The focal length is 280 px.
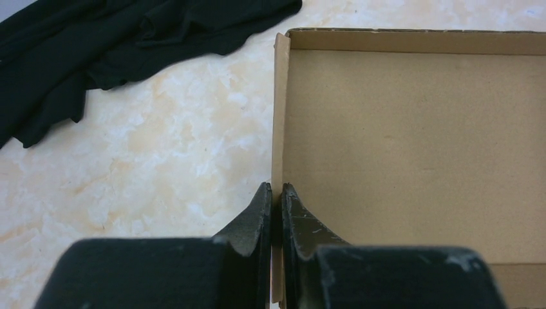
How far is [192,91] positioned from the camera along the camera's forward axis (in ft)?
1.11

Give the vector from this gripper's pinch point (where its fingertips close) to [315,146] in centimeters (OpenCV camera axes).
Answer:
(2.1, -2.4, 0.6)

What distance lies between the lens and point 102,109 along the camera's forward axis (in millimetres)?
353

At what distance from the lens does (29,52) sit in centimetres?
35.9

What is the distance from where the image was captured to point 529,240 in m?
0.17

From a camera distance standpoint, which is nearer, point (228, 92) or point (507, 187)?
point (507, 187)

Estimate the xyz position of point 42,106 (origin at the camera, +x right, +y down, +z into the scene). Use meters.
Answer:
(-0.296, -0.061, 0.346)

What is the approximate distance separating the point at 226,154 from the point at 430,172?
20.4 centimetres

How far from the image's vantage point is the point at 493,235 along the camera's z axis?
6.71 inches

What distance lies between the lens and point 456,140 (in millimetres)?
159

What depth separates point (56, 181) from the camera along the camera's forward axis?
0.33m

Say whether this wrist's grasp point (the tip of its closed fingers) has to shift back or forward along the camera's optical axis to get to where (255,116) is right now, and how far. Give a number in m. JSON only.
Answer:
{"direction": "forward", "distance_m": 0.166}

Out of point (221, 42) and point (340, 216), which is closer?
point (340, 216)

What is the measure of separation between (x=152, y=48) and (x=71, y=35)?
11.6cm

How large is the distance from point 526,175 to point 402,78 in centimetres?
9.9

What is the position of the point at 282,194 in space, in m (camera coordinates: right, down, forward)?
(0.002, 0.018, 0.126)

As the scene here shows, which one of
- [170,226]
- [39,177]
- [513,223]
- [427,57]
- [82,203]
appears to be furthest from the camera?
[39,177]

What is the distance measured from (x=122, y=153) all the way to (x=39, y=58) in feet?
0.57

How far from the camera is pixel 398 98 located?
0.501 ft

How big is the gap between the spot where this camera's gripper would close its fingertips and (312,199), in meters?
0.02

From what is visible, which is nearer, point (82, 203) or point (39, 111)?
point (82, 203)

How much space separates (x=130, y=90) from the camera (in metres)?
0.36

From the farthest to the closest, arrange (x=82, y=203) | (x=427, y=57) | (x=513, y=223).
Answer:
(x=82, y=203), (x=513, y=223), (x=427, y=57)

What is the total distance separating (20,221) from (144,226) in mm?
157

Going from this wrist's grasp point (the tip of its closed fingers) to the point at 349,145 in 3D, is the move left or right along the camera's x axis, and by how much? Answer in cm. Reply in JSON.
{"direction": "right", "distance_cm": 4.0}

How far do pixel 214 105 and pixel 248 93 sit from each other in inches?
1.69

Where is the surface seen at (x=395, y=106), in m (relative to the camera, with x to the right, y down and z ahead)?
(0.065, -0.027, 0.154)
